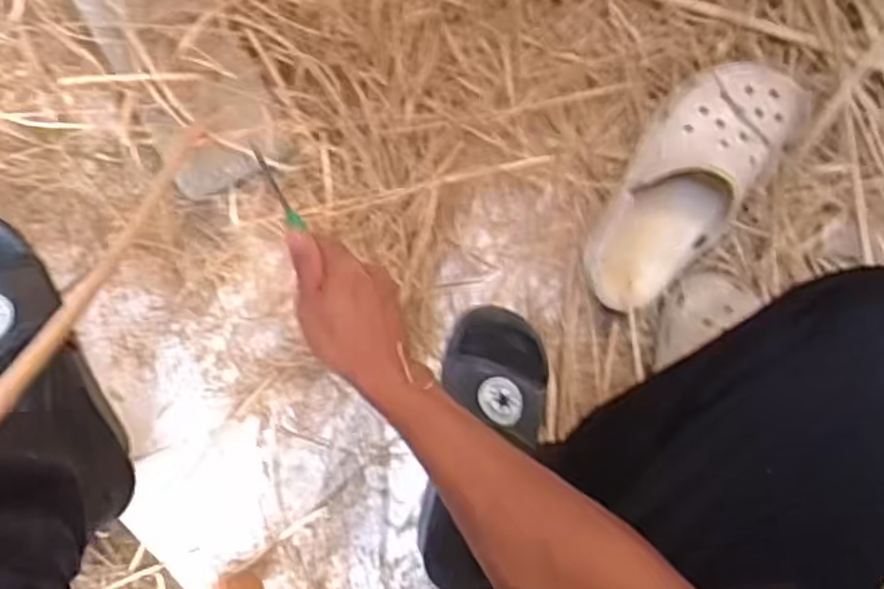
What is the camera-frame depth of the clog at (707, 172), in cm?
70.9
